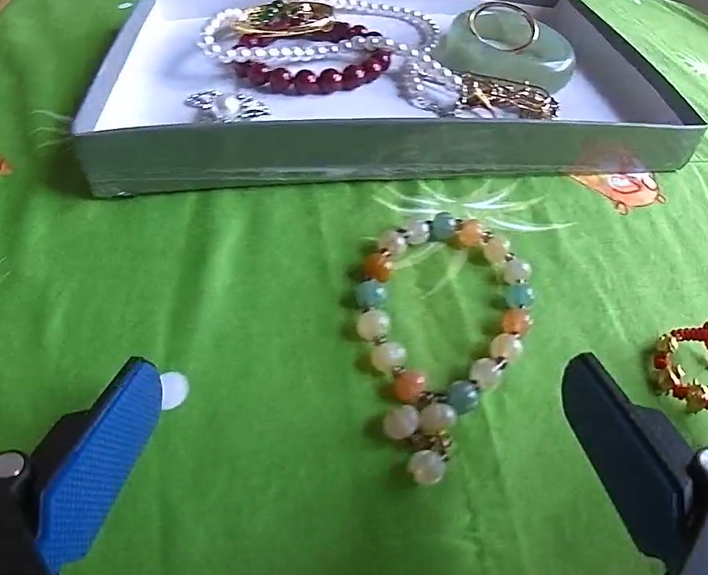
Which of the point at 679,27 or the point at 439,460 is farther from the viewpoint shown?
the point at 679,27

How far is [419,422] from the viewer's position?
0.435ft

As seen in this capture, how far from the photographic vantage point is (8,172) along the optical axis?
7.04 inches

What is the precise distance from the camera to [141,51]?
22.3 cm

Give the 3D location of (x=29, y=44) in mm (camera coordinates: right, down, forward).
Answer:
(-223, -155, 246)

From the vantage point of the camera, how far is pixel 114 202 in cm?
17.5

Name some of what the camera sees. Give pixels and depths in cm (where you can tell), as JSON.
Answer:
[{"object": "pastel bead bracelet", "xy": [448, 338]}, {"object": "jade bangle", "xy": [511, 50]}, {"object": "grey jewelry box", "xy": [389, 160], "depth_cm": 18.0}]

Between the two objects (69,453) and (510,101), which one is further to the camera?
(510,101)

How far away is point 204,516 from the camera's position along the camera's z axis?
0.384ft

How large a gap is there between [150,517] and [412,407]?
0.261 ft

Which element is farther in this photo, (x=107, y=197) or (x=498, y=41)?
(x=498, y=41)

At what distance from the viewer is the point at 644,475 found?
0.072 meters

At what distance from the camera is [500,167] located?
19.3 centimetres

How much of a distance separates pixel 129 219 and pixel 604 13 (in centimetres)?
42.2

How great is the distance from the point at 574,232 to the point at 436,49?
5.67 inches

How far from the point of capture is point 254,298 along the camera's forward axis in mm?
157

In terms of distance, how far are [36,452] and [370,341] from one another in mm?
101

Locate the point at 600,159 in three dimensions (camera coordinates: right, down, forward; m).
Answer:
(0.113, -0.056, 0.197)
